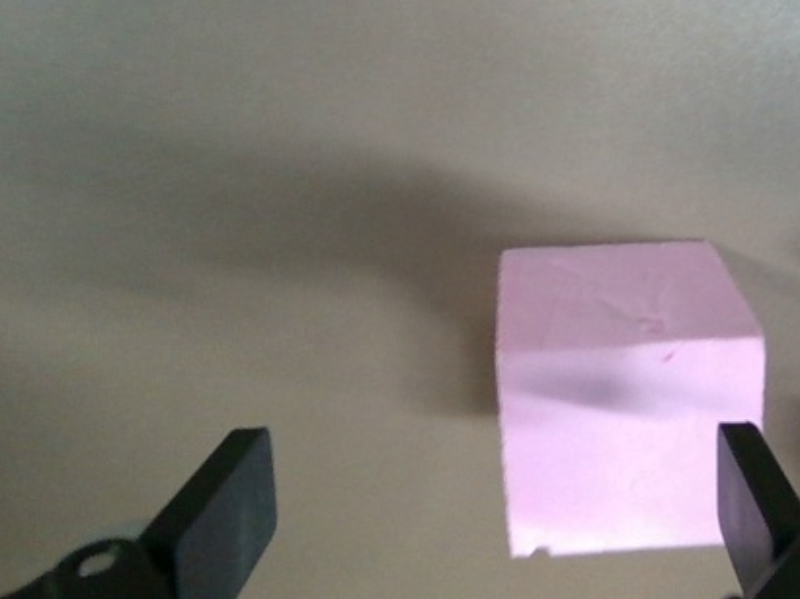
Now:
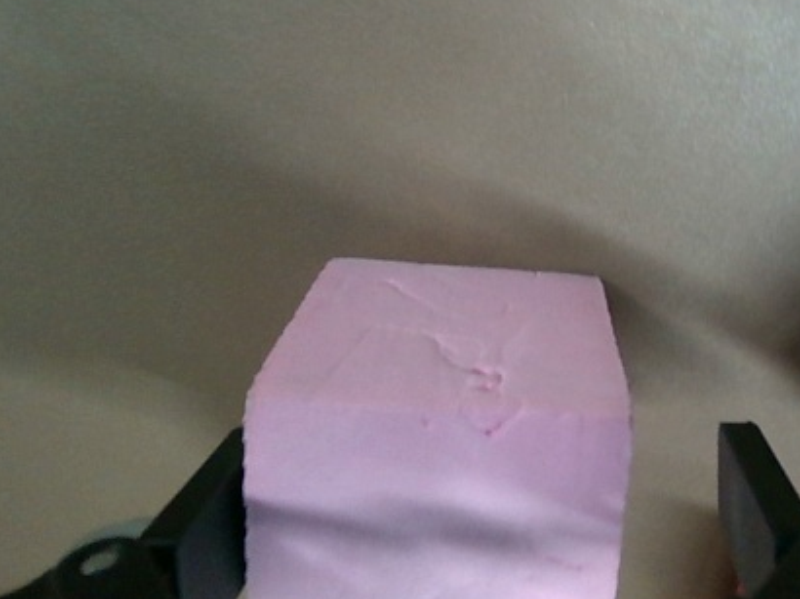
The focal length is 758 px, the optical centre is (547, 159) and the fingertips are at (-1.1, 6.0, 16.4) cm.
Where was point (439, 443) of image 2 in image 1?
[632, 369]
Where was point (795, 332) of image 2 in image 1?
out of view
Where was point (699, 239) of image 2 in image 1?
[780, 195]
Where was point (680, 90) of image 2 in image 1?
[747, 87]
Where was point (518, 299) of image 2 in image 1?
[654, 265]
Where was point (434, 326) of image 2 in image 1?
[601, 291]
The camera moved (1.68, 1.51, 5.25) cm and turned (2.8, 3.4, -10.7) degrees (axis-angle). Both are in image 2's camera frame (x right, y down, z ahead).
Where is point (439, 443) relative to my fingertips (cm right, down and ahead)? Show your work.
In image 1: (632, 369)
Lens distortion: small
Corrected for the turn = (632, 369) rotated by (-2.8, -3.4, 10.7) degrees = (544, 417)
Shift in x = 544 − 439 = 105 px
Pixels from centre = 544 − 547 = -3 px
Depth = (focal length × move right − pixels from centre × move ahead) / shift = (758 × 1.68 − (-3) × 5.25) / 105 = (1273.44 − (-15.75)) / 105 = 1289.19 / 105 = 12.3 cm
Right of the camera = (x − centre x) × depth / focal length = (439 − 547) × 12.3 / 758 = -1.8 cm
Down from the camera = (y − centre y) × depth / focal length = (443 − 159) × 12.3 / 758 = 4.6 cm
Offset = (right, down, depth) − fingertips = (-1.8, 4.6, 12.3) − (-1.1, 6.0, 16.4) = (-0.7, -1.4, -4.1) cm
Between the fingers? maybe
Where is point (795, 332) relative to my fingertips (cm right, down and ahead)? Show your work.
In image 1: out of view, so can't triangulate
Estimated depth ≈ 18.5 cm
Right of the camera = (x − centre x) × depth / focal length = (795 − 547) × 18.5 / 758 = 6.1 cm
Down from the camera = (y − centre y) × depth / focal length = (332 − 159) × 18.5 / 758 = 4.2 cm
Offset = (right, down, depth) − fingertips = (6.1, 4.2, 18.5) − (-1.1, 6.0, 16.4) = (7.2, -1.8, 2.1) cm
Between the fingers? no
